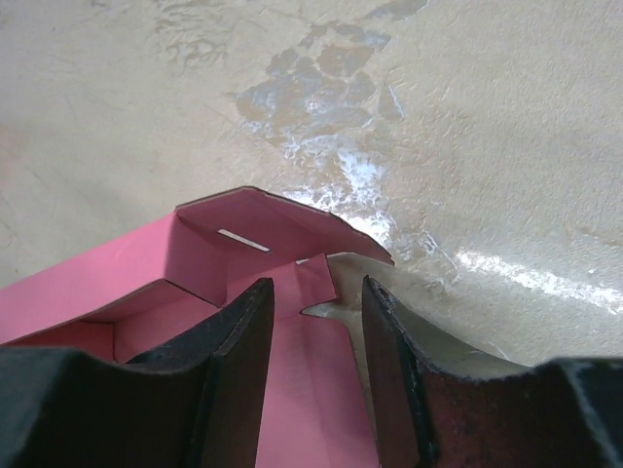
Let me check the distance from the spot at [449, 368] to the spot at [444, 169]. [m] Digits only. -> 0.123
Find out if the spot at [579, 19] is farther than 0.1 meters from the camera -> Yes.
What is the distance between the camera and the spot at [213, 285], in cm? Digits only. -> 13.3
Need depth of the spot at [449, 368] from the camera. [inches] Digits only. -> 2.5
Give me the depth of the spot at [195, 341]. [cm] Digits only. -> 8.4
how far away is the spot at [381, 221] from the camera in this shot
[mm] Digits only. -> 176
